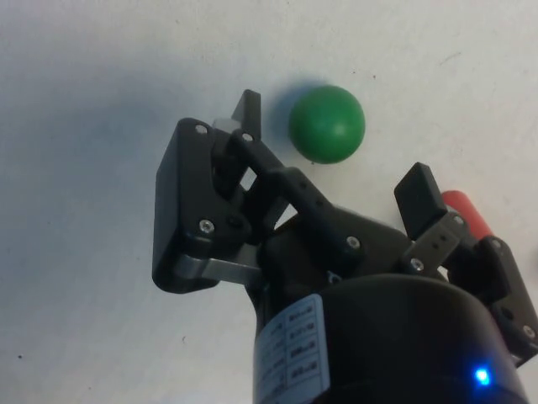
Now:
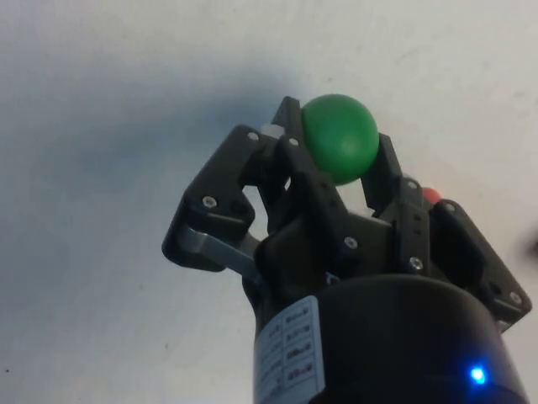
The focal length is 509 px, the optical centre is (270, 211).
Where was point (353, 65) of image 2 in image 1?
[398, 64]
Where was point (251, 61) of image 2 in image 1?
[299, 55]
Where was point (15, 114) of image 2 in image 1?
[59, 94]
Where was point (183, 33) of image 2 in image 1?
[236, 22]
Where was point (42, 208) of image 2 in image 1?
[75, 191]
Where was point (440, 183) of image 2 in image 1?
[470, 186]
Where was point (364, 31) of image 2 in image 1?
[413, 31]
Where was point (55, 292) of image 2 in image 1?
[78, 277]
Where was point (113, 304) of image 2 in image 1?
[136, 292]
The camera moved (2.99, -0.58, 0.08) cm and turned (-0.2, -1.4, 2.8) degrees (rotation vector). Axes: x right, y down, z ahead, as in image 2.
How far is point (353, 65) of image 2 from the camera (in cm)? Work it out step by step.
In image 1: (398, 64)
Lens distortion: small
With the camera's turn undone = (398, 64) rotated by (0.2, 1.4, -2.8) degrees = (404, 55)
Shift in x = 404 − 353 = 51 px
Pixels from centre = 404 − 270 = 134 px
Depth = (focal length × move right − pixels from centre × move ahead) ÷ shift = (509 × 2.99 − 134 × 0.08) ÷ 51 = (1521.91 − 10.72) ÷ 51 = 1511.19 ÷ 51 = 29.6 cm
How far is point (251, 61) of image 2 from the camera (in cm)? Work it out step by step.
In image 1: (299, 55)
Lens distortion: small
With the camera's turn undone = (299, 55) rotated by (0.2, 1.4, -2.8) degrees = (304, 51)
Shift in x = 304 − 251 = 53 px
Pixels from centre = 304 − 270 = 34 px
Depth = (focal length × move right − pixels from centre × move ahead) ÷ shift = (509 × 2.99 − 34 × 0.08) ÷ 53 = (1521.91 − 2.72) ÷ 53 = 1519.19 ÷ 53 = 28.7 cm
